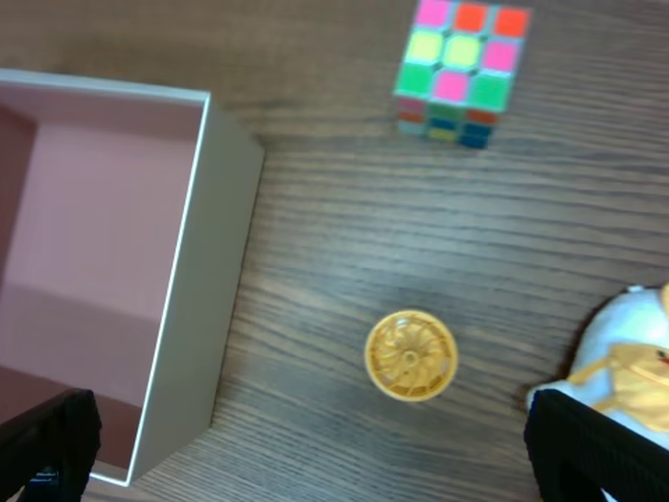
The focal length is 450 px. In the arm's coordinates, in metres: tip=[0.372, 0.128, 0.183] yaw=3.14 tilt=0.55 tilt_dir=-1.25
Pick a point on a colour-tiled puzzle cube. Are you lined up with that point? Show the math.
Colour-tiled puzzle cube: at (468, 34)
Spot straight below the gripper: (365, 334)
Gap right in the picture ≈ 0.057 m
Gap up in the picture ≈ 0.156 m
Picture right, in the arm's axes = (cos(yaw), sin(yaw)) = (cos(3.14), sin(3.14)) = (-1.000, 0.002)
Picture up, in the arm's axes = (-sin(yaw), cos(yaw)) = (-0.002, -1.000)
Move = gap right × picture right + gap up × picture up = 0.057 × (-1.000, 0.002) + 0.156 × (-0.002, -1.000) = (-0.057, -0.156) m
Target = tip + move = (0.372, 0.128) + (-0.057, -0.156) = (0.315, -0.028) m
Length of the move = √((-0.057)² + (-0.156)²) = 0.166 m
Lined up (within 0.02 m)? 0.166 ≥ 0.02, so no
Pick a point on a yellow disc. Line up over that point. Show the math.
Yellow disc: at (410, 346)
Spot straight below the gripper: (365, 334)
Gap right in the picture ≈ 0.026 m
Gap up in the picture ≈ -0.005 m
Picture right, in the arm's axes = (cos(yaw), sin(yaw)) = (cos(3.14), sin(3.14)) = (-1.000, 0.002)
Picture up, in the arm's axes = (-sin(yaw), cos(yaw)) = (-0.002, -1.000)
Move = gap right × picture right + gap up × picture up = 0.026 × (-1.000, 0.002) + (-0.005) × (-0.002, -1.000) = (-0.026, 0.005) m
Target = tip + move = (0.372, 0.128) + (-0.026, 0.005) = (0.346, 0.133) m
Length of the move = √((-0.026)² + 0.005²) = 0.026 m
Lined up before moving (within 0.02 m)? 0.026 ≥ 0.02, so no
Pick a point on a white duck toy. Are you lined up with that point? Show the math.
White duck toy: at (661, 336)
Spot straight below the gripper: (365, 334)
Gap right in the picture ≈ 0.142 m
Gap up in the picture ≈ 0.005 m
Picture right, in the arm's axes = (cos(yaw), sin(yaw)) = (cos(3.14), sin(3.14)) = (-1.000, 0.002)
Picture up, in the arm's axes = (-sin(yaw), cos(yaw)) = (-0.002, -1.000)
Move = gap right × picture right + gap up × picture up = 0.142 × (-1.000, 0.002) + 0.005 × (-0.002, -1.000) = (-0.142, -0.005) m
Target = tip + move = (0.372, 0.128) + (-0.142, -0.005) = (0.230, 0.123) m
Length of the move = √((-0.142)² + (-0.005)²) = 0.142 m
Lined up (within 0.02 m)? 0.142 ≥ 0.02, so no
